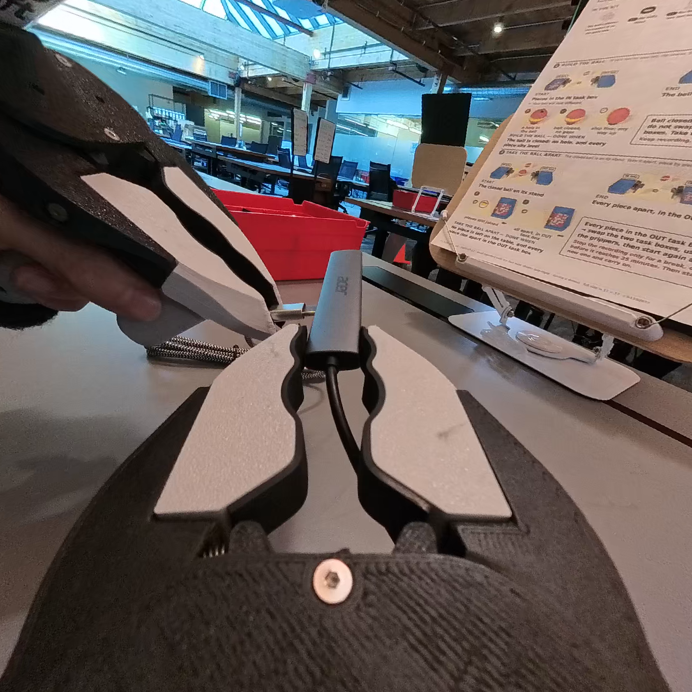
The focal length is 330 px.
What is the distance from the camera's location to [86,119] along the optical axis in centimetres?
12.5

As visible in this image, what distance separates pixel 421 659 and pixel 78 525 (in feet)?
0.20

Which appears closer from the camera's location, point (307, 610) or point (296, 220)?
point (307, 610)

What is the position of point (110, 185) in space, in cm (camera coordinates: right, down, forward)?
(-8.8, -6.0, 12.0)

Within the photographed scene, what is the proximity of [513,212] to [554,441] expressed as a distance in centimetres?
27.2

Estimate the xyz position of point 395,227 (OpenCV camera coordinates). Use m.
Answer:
(0.314, -0.769, 2.169)

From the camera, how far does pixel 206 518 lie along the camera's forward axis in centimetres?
6.1

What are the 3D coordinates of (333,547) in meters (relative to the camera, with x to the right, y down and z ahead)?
(-0.007, 0.108, 0.175)

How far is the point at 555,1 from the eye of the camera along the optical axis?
4421mm

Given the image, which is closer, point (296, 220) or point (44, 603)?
point (44, 603)

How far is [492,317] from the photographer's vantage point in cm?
57.5

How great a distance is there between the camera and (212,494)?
0.213 ft

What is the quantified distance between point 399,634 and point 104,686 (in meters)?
0.04

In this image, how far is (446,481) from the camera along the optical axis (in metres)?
0.07

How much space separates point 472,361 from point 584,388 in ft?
0.42

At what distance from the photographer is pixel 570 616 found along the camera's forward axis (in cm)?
5.1

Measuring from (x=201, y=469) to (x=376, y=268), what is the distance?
0.69 m

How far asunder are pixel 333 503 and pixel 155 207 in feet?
0.59

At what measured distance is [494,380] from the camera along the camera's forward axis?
381 millimetres

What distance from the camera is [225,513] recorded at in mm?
62
